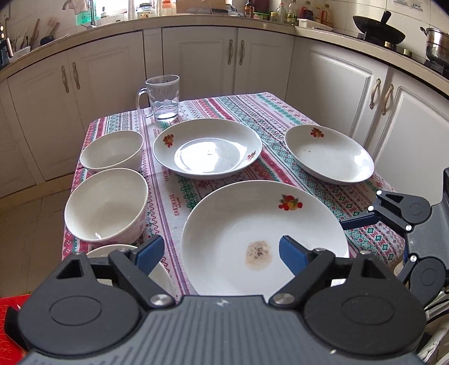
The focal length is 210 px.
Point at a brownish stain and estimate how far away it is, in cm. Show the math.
Pixel: (258, 255)
Edge pixels: (245, 255), (272, 255)
Span in the image = 272 - 245 = 27 px
Physical span ≈ 3.0 cm
Depth = focal length × physical span / span in the image = 210 × 3.0 / 27 = 23.3 cm
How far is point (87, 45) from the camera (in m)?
0.612
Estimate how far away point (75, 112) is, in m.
0.796
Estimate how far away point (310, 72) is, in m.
0.943
